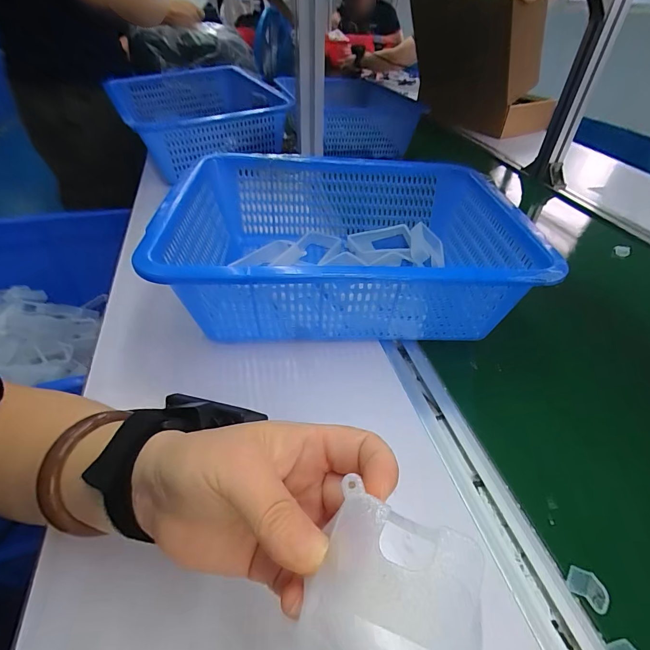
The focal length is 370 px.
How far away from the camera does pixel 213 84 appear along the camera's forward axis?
995mm

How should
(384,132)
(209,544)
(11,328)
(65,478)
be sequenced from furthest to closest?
1. (384,132)
2. (11,328)
3. (65,478)
4. (209,544)

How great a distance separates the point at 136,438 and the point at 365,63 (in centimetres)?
223.4

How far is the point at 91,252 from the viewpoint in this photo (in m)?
0.831

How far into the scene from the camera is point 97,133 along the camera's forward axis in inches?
43.59

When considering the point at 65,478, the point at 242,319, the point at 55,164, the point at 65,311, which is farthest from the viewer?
the point at 55,164

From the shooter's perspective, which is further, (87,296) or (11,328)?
(87,296)

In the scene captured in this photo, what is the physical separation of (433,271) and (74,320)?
762mm

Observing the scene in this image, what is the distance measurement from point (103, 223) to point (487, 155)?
1.061 metres

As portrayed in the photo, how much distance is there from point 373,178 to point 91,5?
1037mm

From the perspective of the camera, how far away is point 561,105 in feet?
2.580

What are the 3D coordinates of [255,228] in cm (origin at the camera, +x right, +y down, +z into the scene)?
(-10.4, -14.7, 58.0)

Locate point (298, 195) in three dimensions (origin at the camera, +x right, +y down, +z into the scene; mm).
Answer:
(-38, -193, 563)

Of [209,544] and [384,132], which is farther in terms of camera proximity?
[384,132]

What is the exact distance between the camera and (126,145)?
1.089 metres

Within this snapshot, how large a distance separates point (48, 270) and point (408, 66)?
184.2 cm

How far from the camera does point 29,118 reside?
3.757ft

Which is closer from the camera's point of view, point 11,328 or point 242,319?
point 242,319

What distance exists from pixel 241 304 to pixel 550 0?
109.4 cm

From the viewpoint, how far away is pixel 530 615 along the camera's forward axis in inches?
8.95

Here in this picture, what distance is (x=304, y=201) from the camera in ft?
1.861

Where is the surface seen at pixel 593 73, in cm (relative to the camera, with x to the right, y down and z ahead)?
(55.1, -51.3, 75.3)

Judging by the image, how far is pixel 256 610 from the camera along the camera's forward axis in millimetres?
224
